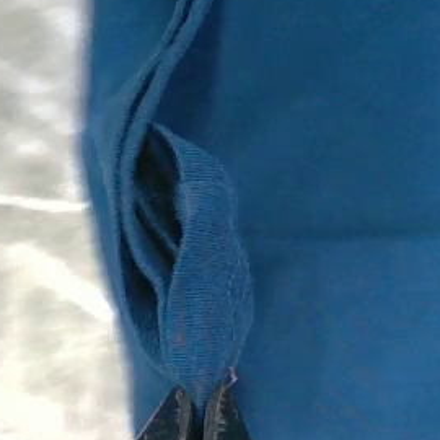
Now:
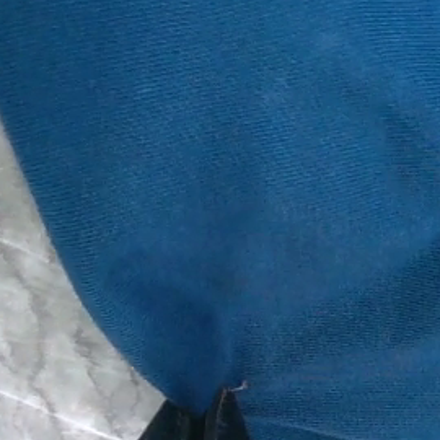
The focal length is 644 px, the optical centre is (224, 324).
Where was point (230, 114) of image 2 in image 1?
out of view
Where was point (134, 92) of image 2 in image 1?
out of view
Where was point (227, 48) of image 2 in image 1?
out of view
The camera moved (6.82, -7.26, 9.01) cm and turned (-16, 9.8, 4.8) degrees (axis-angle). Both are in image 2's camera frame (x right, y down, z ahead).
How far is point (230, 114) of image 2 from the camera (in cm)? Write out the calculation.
Same point in image 1: out of view, so can't triangulate
Estimated depth ≈ 12.3 cm
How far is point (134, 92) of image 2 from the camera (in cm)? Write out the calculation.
Same point in image 1: out of view, so can't triangulate
Estimated depth ≈ 12.0 cm
